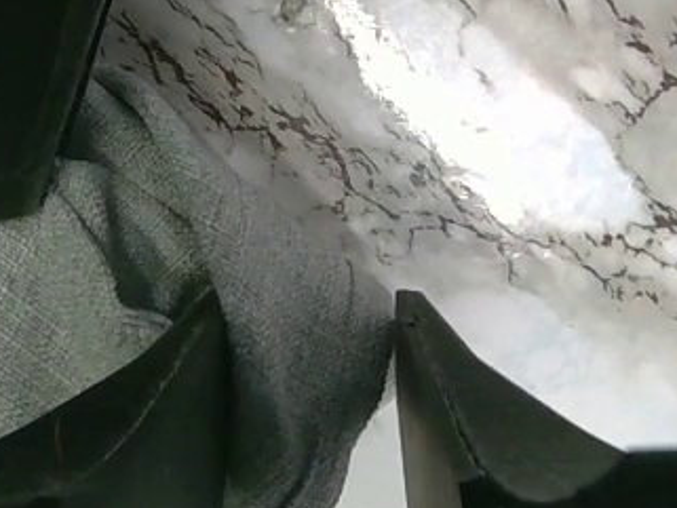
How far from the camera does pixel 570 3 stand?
0.157 m

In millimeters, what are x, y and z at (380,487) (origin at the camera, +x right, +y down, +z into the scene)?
(9, 52, 187)

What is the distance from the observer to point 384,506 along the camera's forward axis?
7.45 inches

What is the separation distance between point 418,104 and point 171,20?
0.160ft

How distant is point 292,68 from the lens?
0.152 m

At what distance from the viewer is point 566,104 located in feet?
0.537

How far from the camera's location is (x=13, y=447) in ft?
0.272

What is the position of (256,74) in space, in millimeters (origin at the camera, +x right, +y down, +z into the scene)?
(-15, -33, 151)

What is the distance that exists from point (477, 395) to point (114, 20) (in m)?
0.093

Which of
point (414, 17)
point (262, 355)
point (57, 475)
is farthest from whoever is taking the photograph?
point (414, 17)

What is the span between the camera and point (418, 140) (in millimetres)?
161

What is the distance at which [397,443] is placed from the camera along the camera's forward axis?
18.4 centimetres

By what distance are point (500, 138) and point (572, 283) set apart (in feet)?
0.122

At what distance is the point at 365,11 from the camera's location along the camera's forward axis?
15.1 cm

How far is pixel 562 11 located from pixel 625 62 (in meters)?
0.017

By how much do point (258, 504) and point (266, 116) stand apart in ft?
0.224

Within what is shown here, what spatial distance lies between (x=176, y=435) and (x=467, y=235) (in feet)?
0.290

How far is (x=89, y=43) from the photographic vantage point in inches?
4.04

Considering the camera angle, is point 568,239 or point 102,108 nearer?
point 102,108

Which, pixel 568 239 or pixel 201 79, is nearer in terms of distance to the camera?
pixel 201 79

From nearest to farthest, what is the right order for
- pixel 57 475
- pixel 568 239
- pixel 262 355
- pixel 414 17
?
pixel 57 475 < pixel 262 355 < pixel 414 17 < pixel 568 239

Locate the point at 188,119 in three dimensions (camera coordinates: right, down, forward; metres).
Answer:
(-0.028, -0.025, 0.152)

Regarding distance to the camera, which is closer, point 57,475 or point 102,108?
point 57,475
